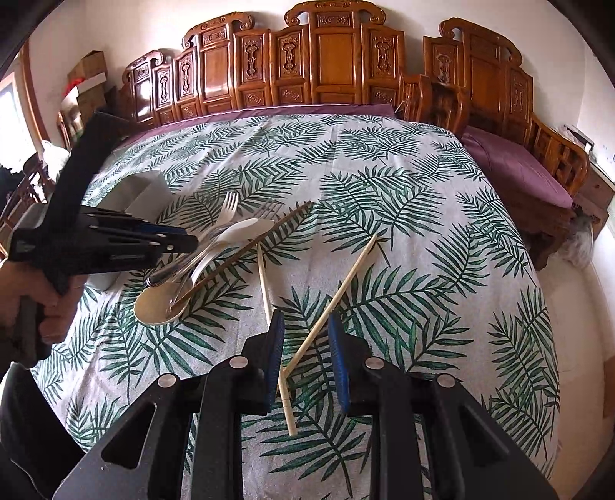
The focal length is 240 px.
(1) please estimate depth for the point at (106, 216)
[1] 157 mm
[2] 101 mm
Solution: 1
(2) What is the direct line distance between the point at (477, 94) and the point at (418, 101)?
[1] 1465 mm
[2] 694 mm
[3] 3093 mm
[4] 6528 mm
Solution: 2
(3) which is nearer, the point at (477, 94) or the point at (155, 327)
[1] the point at (477, 94)
[2] the point at (155, 327)
Solution: 2
(4) Camera distance of the point at (336, 282)?
[1] 111 mm
[2] 221 mm
Solution: 2
(5) Which is closest to the camera between the point at (418, 101) and the point at (373, 392)?
[1] the point at (373, 392)
[2] the point at (418, 101)
Solution: 1
(6) Can you tell how far the point at (256, 151) is from the camera?
[1] 760 mm
[2] 421 mm
Solution: 2
